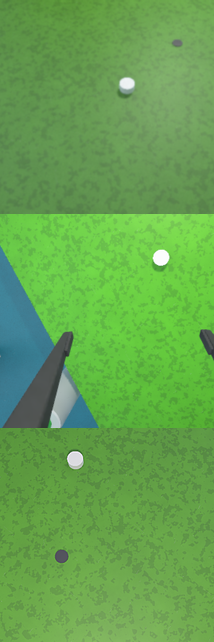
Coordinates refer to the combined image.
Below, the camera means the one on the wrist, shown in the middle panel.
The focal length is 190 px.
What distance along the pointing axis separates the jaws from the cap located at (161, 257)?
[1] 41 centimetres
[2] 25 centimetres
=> 2
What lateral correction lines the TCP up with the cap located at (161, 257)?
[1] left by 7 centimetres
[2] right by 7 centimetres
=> 2
